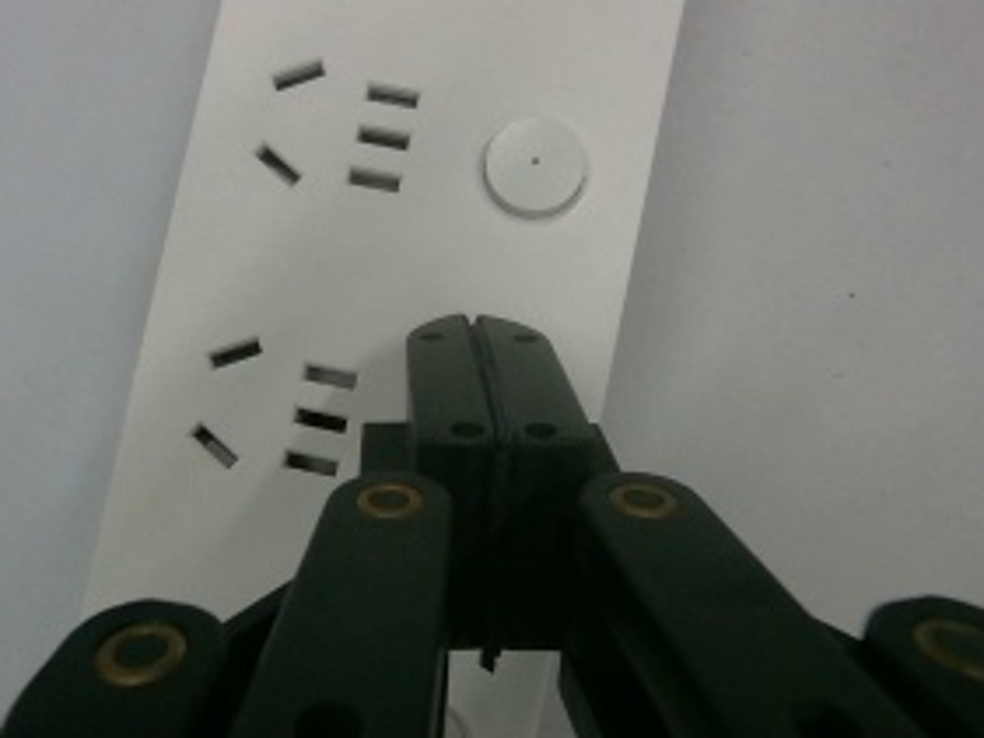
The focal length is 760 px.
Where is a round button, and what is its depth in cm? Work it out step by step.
Location: (537, 166)
Opposite edges: (484, 167), (586, 167)
Span in the image = 586 - 484 = 102 px
Real span: about 1.5 cm
Depth = focal length * real span / span in the image = 760 * 1.5 / 102 = 11.2 cm
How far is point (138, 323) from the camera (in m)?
0.145
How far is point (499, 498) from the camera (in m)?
0.082
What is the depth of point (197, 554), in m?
0.114
